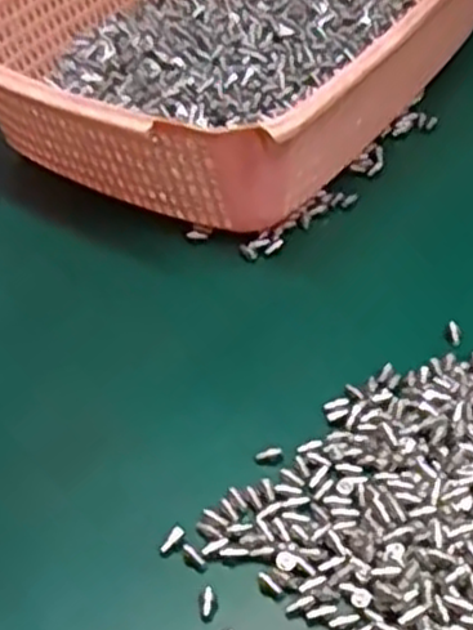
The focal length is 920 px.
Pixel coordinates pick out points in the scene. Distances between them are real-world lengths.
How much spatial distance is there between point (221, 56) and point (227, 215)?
0.384 ft

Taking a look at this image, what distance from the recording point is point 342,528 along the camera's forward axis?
312 millimetres

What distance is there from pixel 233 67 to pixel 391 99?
83 millimetres

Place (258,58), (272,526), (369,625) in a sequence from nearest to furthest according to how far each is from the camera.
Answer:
(369,625) → (272,526) → (258,58)

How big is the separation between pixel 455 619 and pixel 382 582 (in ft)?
0.09

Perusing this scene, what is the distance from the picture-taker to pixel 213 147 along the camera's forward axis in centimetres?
38.9

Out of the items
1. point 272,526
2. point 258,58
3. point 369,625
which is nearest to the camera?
point 369,625

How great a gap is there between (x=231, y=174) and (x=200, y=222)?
40mm

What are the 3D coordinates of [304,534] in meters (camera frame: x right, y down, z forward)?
(0.024, 0.076, 0.312)

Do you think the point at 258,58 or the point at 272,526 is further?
the point at 258,58

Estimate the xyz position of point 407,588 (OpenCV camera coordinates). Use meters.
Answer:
(0.055, 0.088, 0.288)

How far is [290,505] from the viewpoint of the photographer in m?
0.32

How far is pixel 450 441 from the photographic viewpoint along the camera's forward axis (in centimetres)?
32.6

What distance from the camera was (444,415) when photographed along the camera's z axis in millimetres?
334

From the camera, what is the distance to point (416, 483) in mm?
318

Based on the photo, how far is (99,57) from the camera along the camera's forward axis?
52.6 cm

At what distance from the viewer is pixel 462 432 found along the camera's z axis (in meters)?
0.33

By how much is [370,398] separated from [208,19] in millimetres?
264

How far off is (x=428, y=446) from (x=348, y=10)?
31.1cm

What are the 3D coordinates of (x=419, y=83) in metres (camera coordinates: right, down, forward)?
(0.098, -0.123, 0.497)

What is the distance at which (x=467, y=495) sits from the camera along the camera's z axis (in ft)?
1.01
